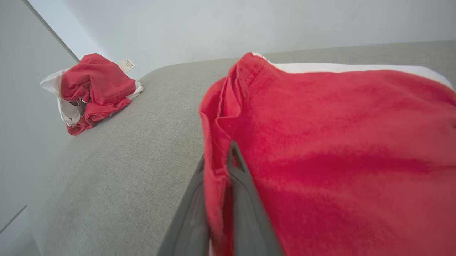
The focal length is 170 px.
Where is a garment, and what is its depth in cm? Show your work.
Location: (94, 90)
Endpoints: (58, 108), (122, 71)
Size in the image = sqrt((122 - 58)**2 + (108 - 71)**2) = 74 px
Actual size ~ 14.2 cm
Depth = focal length * actual size / size in the image = 170 * 14.2 / 74 = 32.6 cm
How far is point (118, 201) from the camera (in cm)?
20.0
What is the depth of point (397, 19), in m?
0.315
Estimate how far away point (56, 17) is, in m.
0.767
